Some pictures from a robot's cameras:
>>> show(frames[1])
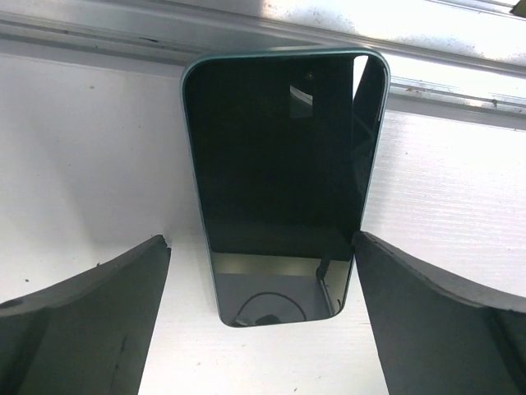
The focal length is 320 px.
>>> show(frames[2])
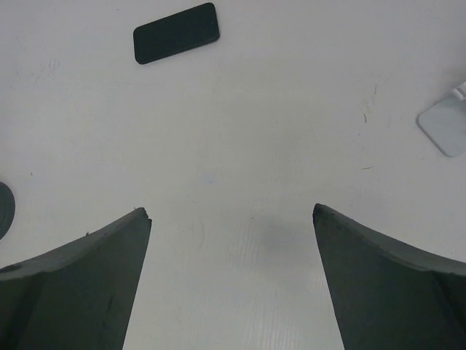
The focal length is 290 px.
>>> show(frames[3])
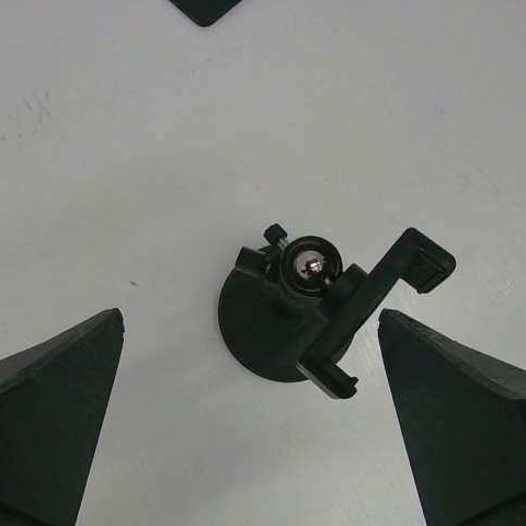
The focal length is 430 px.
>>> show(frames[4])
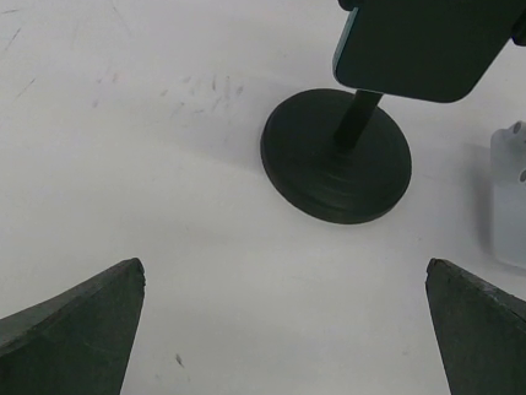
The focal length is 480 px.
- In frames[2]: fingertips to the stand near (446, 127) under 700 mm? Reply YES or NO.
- YES
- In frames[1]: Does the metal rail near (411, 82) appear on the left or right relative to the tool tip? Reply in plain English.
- Relative to the gripper, the metal rail near (411, 82) is on the right.
